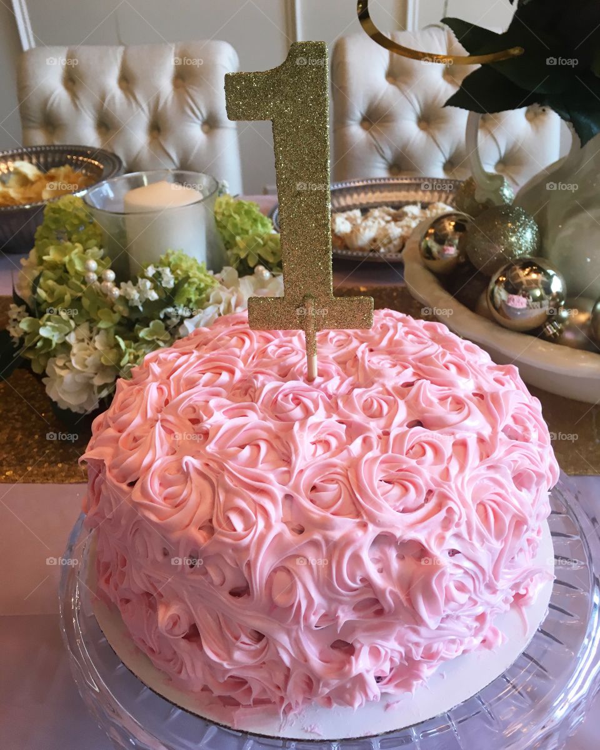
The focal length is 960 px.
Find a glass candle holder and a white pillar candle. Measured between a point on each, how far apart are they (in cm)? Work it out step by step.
Glass candle holder: pixel (157, 217), depth ≈ 79.2 cm
White pillar candle: pixel (164, 222), depth ≈ 79.4 cm
Difference in the image plane ≈ 0.6 cm
Depth difference = 79.4 − 79.2 = 0.2 cm
Distance = √(difference in the image plane² + depth difference²) = √(0.6² + 0.2²) = 0.6 cm
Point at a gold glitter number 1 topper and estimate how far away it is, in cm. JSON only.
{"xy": [300, 195], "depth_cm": 58.2}
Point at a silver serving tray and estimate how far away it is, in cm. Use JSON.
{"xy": [383, 196], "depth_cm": 105.9}
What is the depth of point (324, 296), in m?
0.611
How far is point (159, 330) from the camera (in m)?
0.761
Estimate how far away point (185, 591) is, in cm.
56.7
